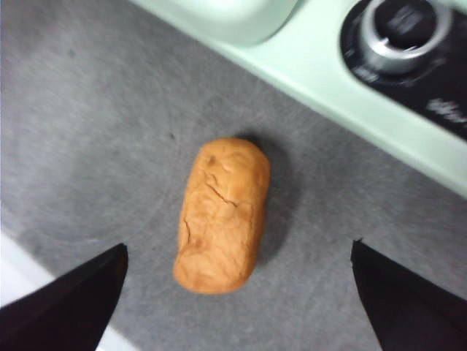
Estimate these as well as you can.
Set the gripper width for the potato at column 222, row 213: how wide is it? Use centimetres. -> 4.8
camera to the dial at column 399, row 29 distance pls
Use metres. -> 0.137
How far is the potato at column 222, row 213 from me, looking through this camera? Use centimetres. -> 17.7
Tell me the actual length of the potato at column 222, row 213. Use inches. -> 3.5
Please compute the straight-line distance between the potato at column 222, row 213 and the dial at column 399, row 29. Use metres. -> 0.118
